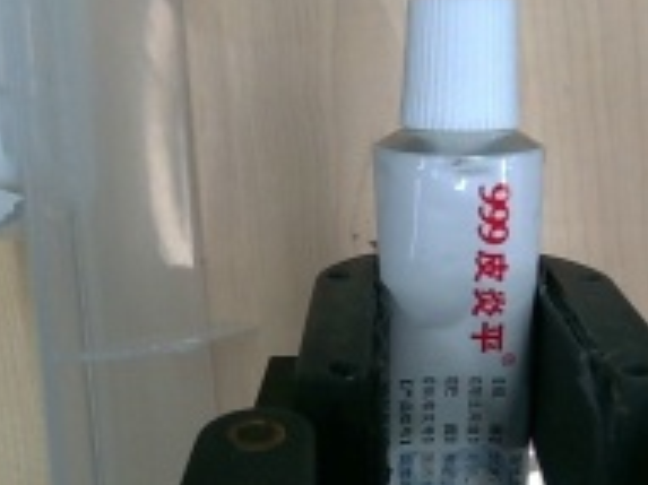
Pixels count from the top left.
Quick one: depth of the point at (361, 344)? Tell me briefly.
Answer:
Depth: 8.0 cm.
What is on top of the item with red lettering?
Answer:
A ribbed white cap is on top of it.
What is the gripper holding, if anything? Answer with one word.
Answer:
Tube
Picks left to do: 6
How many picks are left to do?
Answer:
There are 6 picks left to do.
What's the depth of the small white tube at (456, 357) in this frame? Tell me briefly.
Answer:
About 9.0 cm.
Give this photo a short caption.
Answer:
White tube held in black gripper jaws
